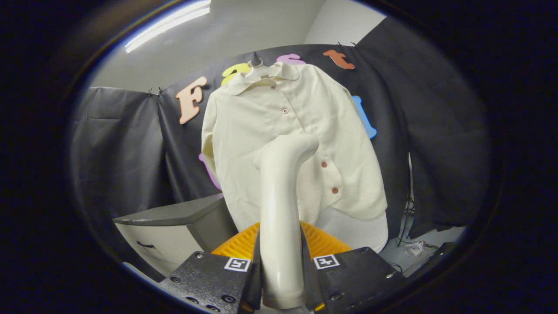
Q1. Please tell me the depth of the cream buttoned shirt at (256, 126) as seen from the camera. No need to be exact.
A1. Its depth is about 34 centimetres.

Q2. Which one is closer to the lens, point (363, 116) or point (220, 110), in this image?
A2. That would be point (220, 110).

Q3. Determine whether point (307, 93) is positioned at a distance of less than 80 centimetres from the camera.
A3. Yes.

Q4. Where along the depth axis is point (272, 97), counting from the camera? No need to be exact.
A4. Estimated at 35 centimetres.

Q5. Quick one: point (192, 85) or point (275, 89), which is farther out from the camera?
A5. I think point (192, 85).

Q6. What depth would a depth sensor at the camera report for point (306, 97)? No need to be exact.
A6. I'd estimate 35 centimetres.

